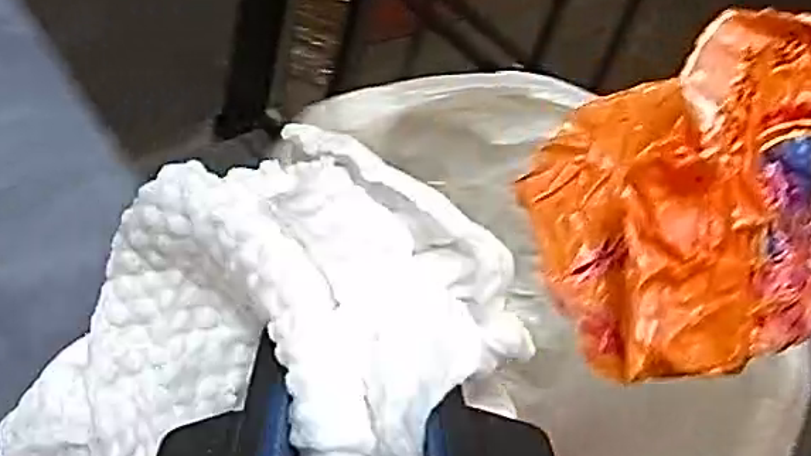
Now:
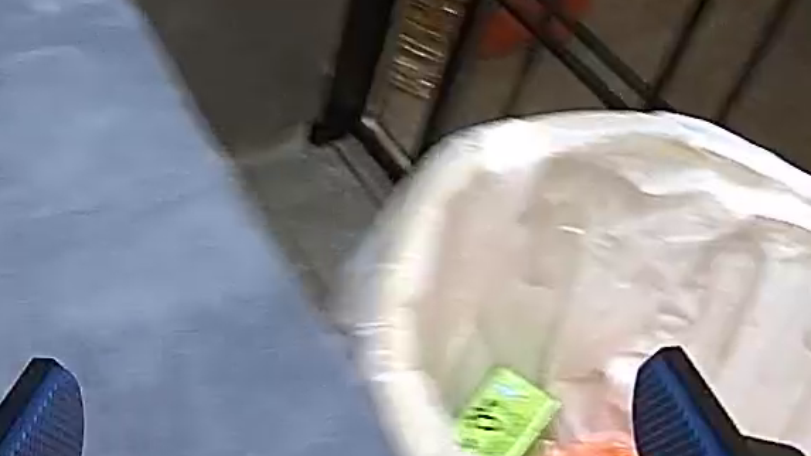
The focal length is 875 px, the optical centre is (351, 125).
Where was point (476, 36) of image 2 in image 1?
[364, 21]
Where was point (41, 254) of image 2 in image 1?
out of view
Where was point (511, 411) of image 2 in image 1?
hidden
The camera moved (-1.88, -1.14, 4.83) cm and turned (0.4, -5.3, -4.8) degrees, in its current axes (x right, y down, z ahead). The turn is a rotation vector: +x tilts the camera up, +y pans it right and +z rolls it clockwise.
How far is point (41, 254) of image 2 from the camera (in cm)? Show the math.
Match in image 1: out of view, so can't triangulate
Depth by eye ≈ 26.8 cm
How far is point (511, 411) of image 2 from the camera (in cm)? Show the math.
Match in image 1: hidden, so can't triangulate
Depth by eye ≈ 45.9 cm
